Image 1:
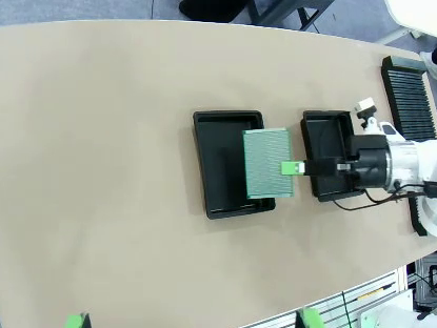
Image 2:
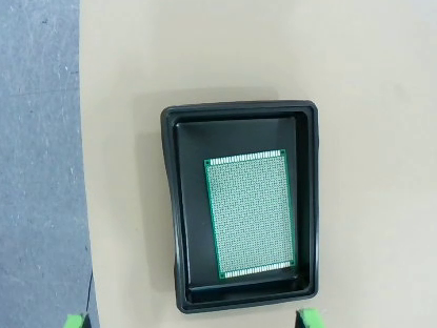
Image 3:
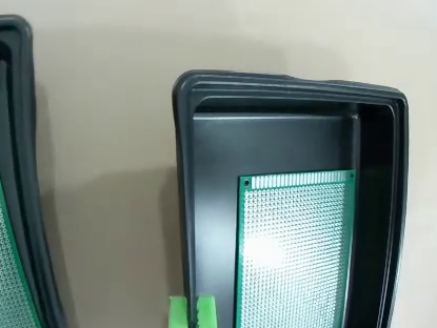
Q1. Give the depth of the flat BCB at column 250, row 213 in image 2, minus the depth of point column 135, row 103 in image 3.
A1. 17.5 centimeters

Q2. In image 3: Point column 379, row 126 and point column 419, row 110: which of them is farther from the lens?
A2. point column 419, row 110

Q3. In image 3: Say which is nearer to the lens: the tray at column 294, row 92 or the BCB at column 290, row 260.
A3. the tray

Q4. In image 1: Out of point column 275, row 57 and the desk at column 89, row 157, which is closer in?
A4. the desk at column 89, row 157

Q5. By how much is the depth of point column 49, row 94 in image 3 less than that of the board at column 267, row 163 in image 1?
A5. 48.1 centimeters

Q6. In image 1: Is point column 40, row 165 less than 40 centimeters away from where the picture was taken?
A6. nope

